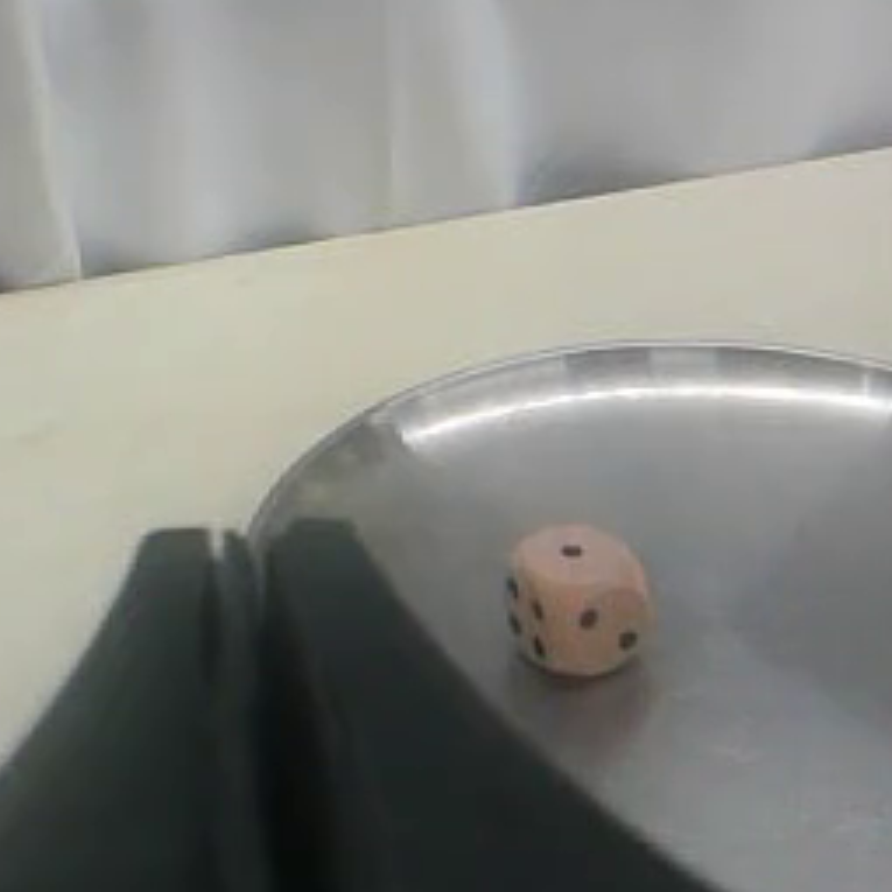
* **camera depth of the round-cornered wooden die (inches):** 16.8
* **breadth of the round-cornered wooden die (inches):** 1.4
